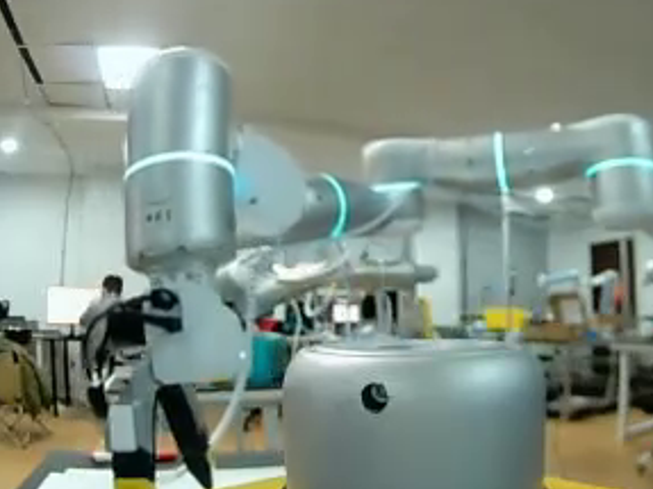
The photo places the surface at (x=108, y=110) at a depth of 3.74 m.
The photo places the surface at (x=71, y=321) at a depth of 4.15 m.
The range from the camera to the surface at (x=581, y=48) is 2.55 m.
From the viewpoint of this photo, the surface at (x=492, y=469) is 0.07 m away.
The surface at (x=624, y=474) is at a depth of 2.12 m.
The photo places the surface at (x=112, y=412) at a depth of 0.31 m.
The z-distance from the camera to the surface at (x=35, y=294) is 4.32 m.
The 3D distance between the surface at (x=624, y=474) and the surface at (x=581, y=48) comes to 2.63 m.
